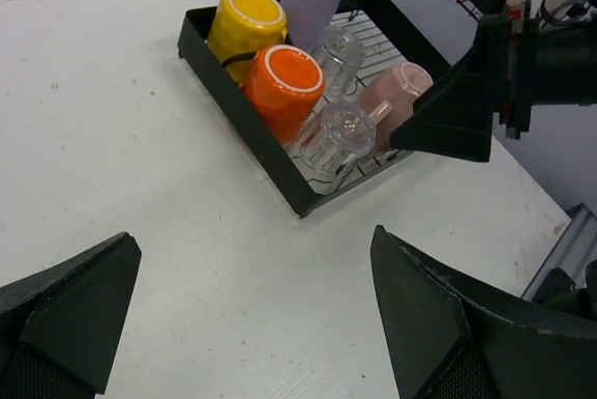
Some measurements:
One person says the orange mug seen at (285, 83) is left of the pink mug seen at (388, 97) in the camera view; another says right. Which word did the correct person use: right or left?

left

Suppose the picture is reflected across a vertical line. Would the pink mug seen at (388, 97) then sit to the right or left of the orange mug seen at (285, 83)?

left

